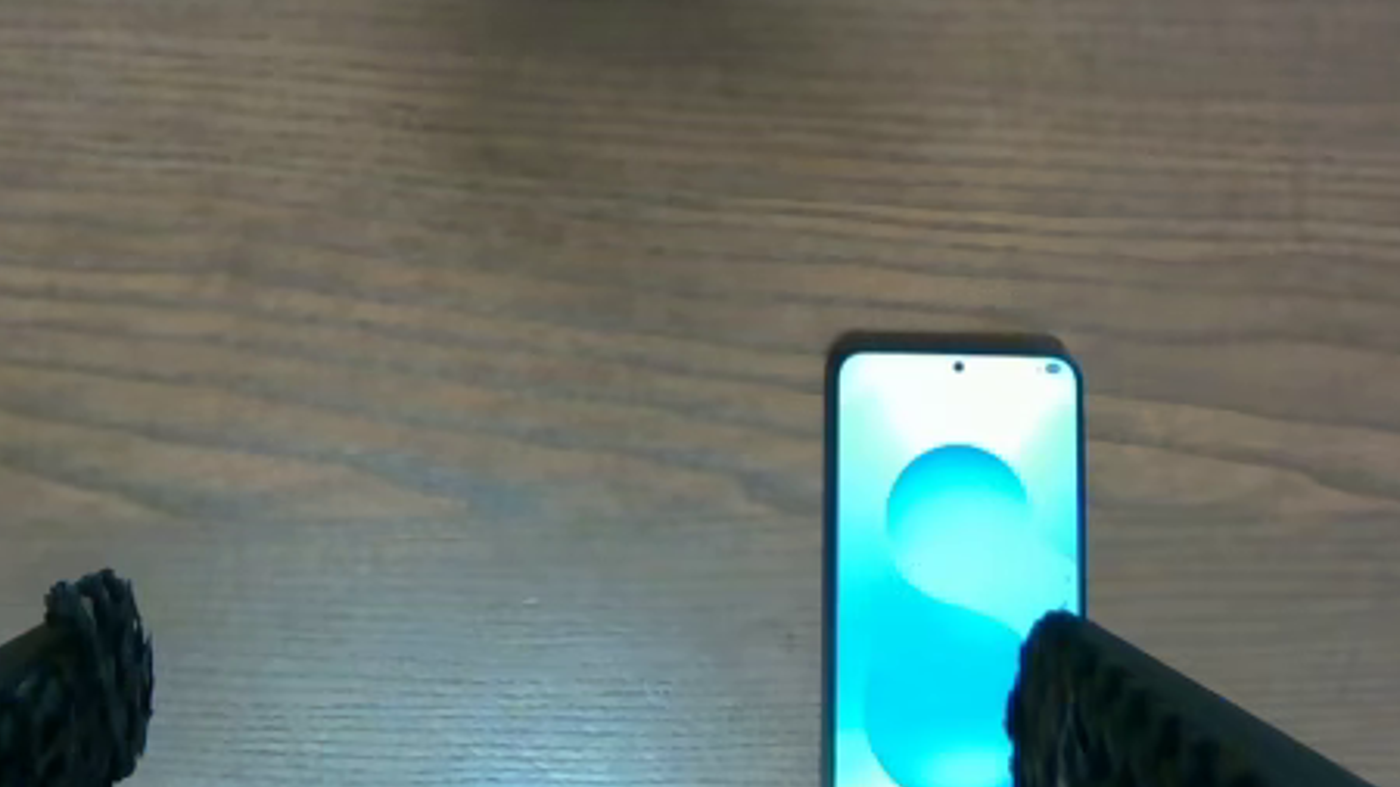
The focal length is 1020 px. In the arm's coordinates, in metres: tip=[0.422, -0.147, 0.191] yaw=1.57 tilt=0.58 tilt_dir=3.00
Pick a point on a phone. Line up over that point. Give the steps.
Phone: pixel (956, 409)
Where the gripper would land: (513, 519)
Offset right in the picture ≈ 0.126 m
Offset up in the picture ≈ 0.032 m
Picture right, in the arm's axes = (cos(yaw), sin(yaw)) = (cos(1.57), sin(1.57)) = (0.001, 1.000)
Picture up, in the arm's axes = (-sin(yaw), cos(yaw)) = (-1.000, 0.001)
Move = offset right · picture right + offset up · picture up = 0.126 · (0.001, 1.000) + 0.032 · (-1.000, 0.001) = (-0.032, 0.126) m
Goal = tip + move = (0.422, -0.147) + (-0.032, 0.126) = (0.390, -0.021) m
Distance to move = √((-0.032)² + 0.126²) = 0.130 m
Lined up before the move (within 0.02 m)? 0.130 ≥ 0.02, so no
